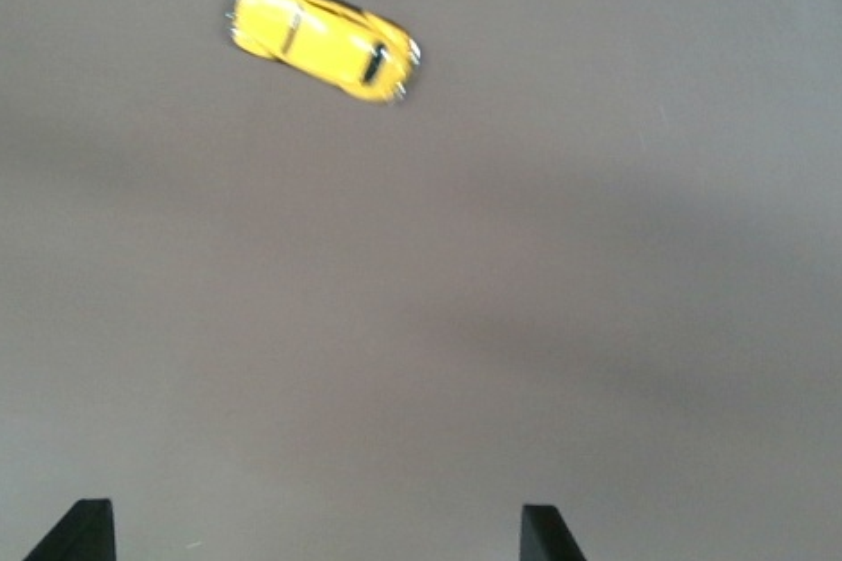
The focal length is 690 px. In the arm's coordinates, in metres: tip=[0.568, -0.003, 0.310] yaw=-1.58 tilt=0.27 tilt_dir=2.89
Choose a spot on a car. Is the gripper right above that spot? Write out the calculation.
Car: pixel (322, 34)
Where the gripper would land: (376, 185)
Gap right in the image: about -0.028 m
Gap up in the image: about 0.096 m
Image right, in the arm's axes = (cos(yaw), sin(yaw)) = (cos(-1.58), sin(-1.58)) = (-0.009, -1.000)
Image up, in the arm's axes = (-sin(yaw), cos(yaw)) = (1.000, -0.009)
Move = gap right * image right + gap up * image up = -0.028 * (-0.009, -1.000) + 0.096 * (1.000, -0.009) = (0.096, 0.027) m
Goal = tip + move = (0.568, -0.003) + (0.096, 0.027) = (0.664, 0.024) m
Length of the move = sqrt(0.096^2 + 0.027^2) = 0.100 m
Lined up (within 0.02 m)? 0.100 >= 0.02, so no
